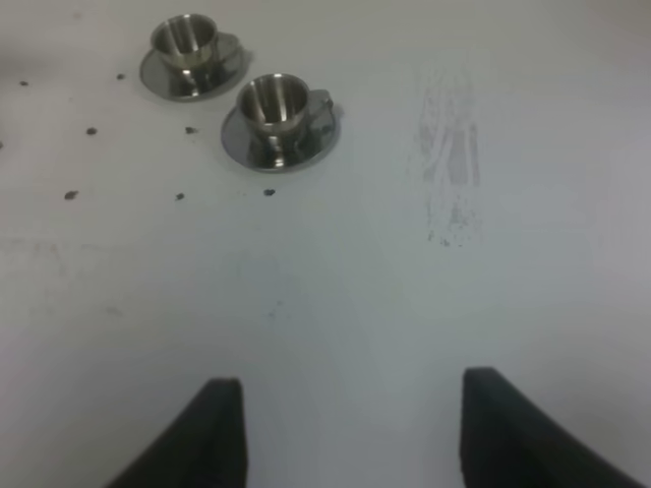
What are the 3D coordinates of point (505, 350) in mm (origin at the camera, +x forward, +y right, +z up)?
(368, 109, -61)

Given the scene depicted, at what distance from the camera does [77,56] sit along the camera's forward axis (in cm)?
59.7

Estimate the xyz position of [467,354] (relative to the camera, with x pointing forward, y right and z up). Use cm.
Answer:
(36.9, 8.6, -6.4)

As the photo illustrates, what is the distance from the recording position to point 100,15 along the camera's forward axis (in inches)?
24.99

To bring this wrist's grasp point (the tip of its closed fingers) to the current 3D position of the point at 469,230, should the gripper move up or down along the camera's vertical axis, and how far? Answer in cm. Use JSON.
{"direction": "up", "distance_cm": 4.3}

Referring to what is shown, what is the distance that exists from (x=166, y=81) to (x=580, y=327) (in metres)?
0.391

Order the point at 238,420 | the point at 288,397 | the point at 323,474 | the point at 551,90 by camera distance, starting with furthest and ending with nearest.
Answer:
the point at 551,90, the point at 288,397, the point at 323,474, the point at 238,420

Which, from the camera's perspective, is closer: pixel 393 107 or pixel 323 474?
pixel 323 474

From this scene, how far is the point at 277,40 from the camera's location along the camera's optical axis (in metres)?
0.580

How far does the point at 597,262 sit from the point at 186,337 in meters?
0.268

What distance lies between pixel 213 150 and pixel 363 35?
18.8 cm

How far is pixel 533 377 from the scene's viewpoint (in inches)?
14.01

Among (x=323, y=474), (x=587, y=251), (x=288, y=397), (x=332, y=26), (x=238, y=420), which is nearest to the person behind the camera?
(x=238, y=420)

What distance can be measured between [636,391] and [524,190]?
156mm

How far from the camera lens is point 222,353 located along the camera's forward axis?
386 mm

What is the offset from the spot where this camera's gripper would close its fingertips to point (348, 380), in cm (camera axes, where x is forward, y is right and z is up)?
(24.6, 1.0, -4.9)

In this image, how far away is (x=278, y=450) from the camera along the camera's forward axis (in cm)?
34.5

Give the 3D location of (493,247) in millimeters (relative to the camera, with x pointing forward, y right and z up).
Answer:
(413, 115, 0)

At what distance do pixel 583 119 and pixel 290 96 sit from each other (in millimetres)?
226

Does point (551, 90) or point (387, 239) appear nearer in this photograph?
point (387, 239)

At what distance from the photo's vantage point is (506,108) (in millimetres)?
491

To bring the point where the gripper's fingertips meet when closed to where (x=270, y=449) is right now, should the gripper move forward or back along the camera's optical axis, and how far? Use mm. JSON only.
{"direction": "forward", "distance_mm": 226}

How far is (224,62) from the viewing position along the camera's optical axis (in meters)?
0.546

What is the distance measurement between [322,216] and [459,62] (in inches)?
7.85

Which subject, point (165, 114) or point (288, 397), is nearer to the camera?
point (288, 397)

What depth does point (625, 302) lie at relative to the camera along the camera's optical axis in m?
0.378

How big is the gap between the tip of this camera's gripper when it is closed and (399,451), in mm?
235
